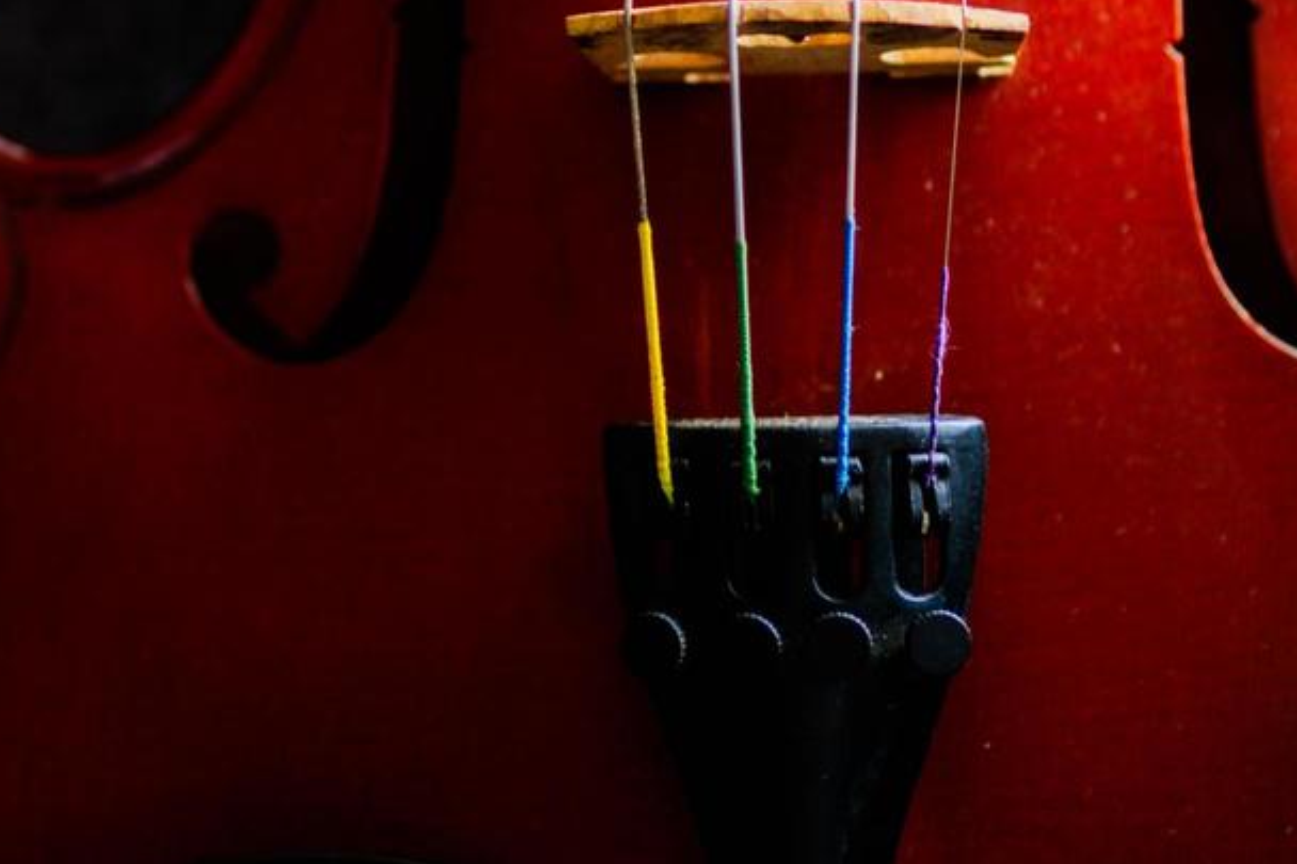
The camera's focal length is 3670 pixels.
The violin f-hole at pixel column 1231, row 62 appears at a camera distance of 367 mm.
